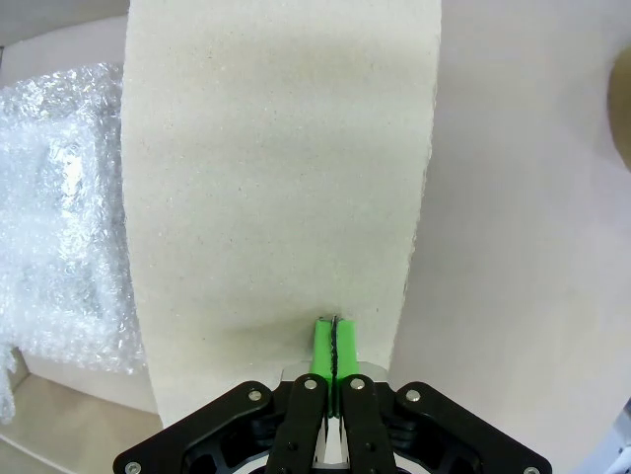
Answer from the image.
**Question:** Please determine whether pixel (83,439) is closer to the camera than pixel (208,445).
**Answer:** no

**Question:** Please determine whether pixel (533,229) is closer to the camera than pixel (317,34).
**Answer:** no

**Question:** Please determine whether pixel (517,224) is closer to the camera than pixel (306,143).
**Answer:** no

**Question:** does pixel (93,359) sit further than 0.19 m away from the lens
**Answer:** yes

